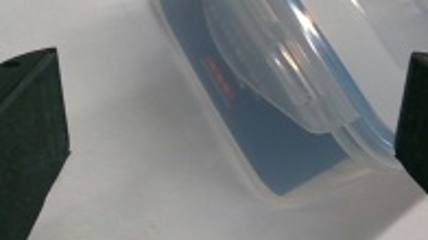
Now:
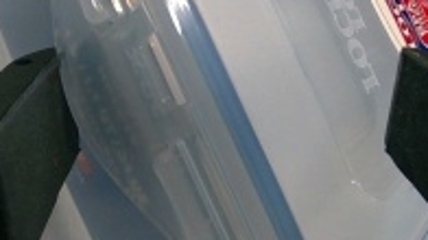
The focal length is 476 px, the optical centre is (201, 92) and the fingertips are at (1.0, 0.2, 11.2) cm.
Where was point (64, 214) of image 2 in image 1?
[209, 124]
